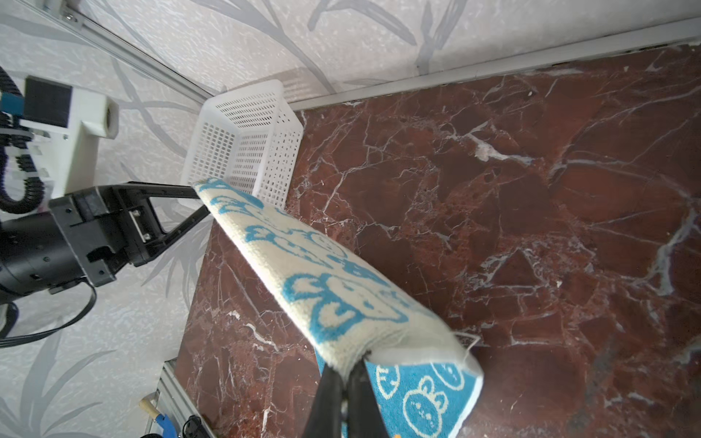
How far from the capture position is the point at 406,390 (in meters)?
0.321

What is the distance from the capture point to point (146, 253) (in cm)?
21.6

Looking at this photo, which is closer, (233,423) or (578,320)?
(578,320)

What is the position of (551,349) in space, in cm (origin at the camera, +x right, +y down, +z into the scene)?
(21.6, 12.4, 25.4)

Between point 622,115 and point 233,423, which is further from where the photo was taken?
point 233,423

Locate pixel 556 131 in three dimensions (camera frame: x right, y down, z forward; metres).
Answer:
(0.249, -0.096, 0.285)

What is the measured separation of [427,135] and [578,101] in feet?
0.552

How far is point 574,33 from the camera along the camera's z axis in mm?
298

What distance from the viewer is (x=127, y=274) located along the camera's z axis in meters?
0.641

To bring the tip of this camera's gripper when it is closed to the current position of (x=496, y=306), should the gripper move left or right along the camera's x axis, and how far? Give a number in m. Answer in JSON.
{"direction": "right", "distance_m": 0.182}

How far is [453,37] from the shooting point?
0.347 meters

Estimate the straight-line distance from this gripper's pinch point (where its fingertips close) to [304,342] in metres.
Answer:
0.386

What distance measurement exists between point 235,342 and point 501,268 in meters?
0.542

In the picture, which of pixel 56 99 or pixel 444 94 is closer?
pixel 56 99

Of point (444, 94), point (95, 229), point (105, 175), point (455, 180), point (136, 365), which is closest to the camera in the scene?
point (95, 229)

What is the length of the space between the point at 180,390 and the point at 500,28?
968 millimetres

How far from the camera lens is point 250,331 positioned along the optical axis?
1.751ft

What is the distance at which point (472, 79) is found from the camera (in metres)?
0.364

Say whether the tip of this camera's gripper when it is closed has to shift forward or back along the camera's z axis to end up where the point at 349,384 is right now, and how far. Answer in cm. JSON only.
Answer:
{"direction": "back", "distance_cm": 2.0}

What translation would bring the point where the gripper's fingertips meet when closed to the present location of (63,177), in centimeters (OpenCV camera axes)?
(-20.9, -8.1, 9.2)

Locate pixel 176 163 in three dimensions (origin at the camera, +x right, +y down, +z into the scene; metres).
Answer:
(-0.460, -0.150, 0.689)

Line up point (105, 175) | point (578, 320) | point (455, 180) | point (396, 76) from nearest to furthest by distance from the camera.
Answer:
point (578, 320) < point (455, 180) < point (396, 76) < point (105, 175)

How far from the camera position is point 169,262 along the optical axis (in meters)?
0.710

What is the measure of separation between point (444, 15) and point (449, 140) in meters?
0.148

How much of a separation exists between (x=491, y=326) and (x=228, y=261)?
1.908 feet

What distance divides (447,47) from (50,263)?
19.50 inches

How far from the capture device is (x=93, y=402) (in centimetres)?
62.2
